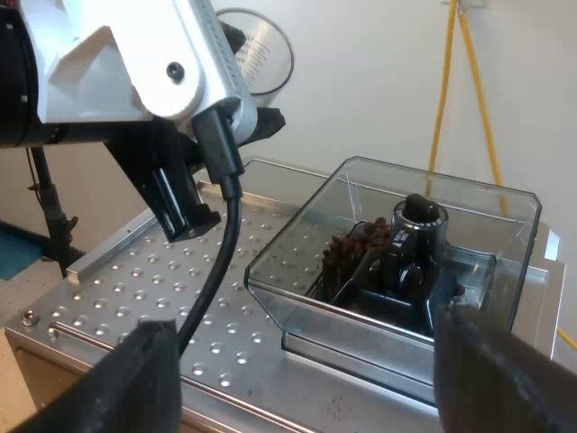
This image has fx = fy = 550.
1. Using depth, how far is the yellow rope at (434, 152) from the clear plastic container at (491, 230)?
About 30.0 inches.
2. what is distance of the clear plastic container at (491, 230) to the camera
Its depth is about 14.9 inches.
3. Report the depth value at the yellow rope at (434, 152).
The yellow rope at (434, 152) sits about 43.7 inches away.
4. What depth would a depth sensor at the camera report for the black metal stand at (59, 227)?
It's 51.4 inches away.
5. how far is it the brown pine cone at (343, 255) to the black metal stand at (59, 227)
The distance is about 43.3 inches.
